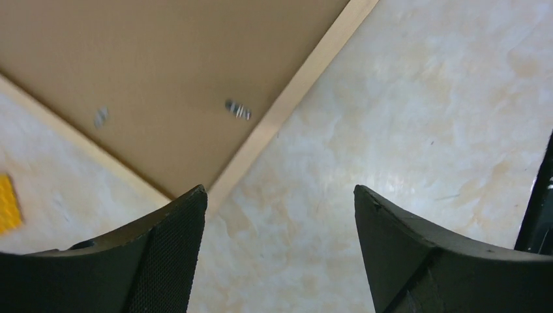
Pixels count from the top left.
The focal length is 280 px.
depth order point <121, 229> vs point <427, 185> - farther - point <427, 185>
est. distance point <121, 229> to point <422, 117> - 206 millimeters
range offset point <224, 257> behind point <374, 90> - 79 millimeters
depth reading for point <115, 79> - 234 millimeters
